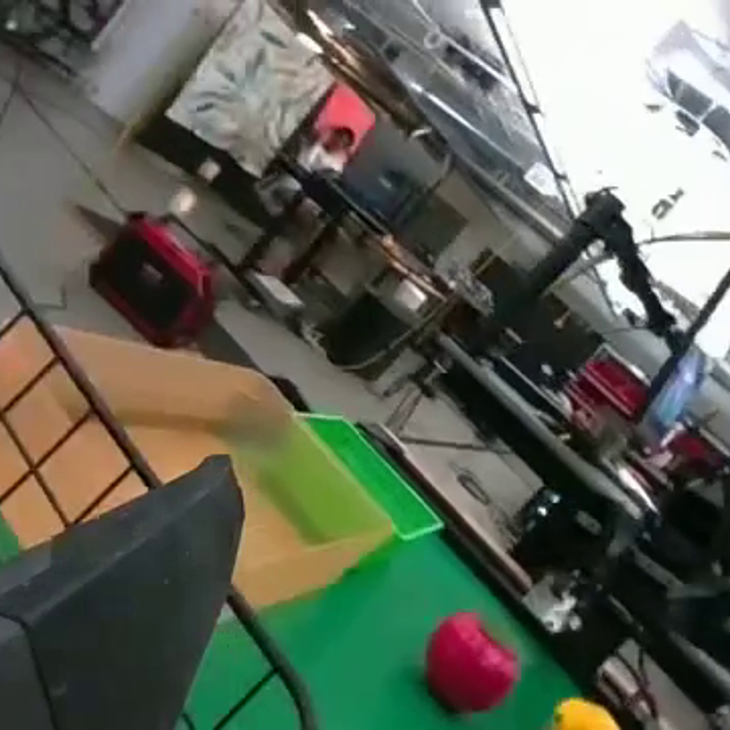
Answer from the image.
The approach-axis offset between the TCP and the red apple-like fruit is 27.2 centimetres.
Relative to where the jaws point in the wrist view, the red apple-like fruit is 30.9 centimetres down.
